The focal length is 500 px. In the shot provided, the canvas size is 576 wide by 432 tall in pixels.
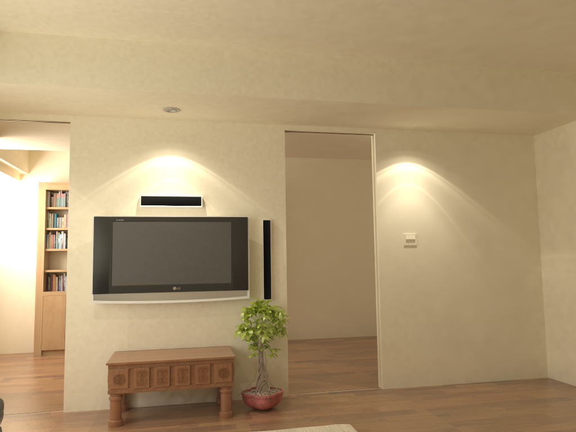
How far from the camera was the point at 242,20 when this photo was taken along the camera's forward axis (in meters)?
3.60

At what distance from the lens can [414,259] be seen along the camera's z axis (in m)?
5.07

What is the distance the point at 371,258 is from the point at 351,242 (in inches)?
17.4

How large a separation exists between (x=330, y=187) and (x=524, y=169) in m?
3.47

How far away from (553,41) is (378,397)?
3397mm

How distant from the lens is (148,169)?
461 cm

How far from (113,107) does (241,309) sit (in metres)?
2.12

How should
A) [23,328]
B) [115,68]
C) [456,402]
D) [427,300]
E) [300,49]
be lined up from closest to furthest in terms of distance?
[115,68] < [300,49] < [456,402] < [427,300] < [23,328]

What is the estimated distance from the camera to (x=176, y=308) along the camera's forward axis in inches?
179

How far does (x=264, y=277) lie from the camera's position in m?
4.70

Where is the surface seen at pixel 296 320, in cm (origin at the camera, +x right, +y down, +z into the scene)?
(14, 169, 804)

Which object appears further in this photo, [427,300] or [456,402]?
[427,300]

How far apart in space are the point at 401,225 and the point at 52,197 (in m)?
5.14

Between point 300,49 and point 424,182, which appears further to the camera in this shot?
point 424,182

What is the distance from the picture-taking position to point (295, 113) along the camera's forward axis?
4.53 m

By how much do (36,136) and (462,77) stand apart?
428 centimetres

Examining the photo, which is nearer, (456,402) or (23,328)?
(456,402)

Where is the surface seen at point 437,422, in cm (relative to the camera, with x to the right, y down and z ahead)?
(117, 161, 389)

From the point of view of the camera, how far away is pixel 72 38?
3.80m

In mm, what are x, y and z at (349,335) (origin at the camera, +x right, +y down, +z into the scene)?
(1013, 1967, 8207)

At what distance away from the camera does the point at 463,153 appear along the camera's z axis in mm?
5297

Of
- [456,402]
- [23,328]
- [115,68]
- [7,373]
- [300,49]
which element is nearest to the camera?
[115,68]

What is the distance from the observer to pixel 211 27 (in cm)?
370
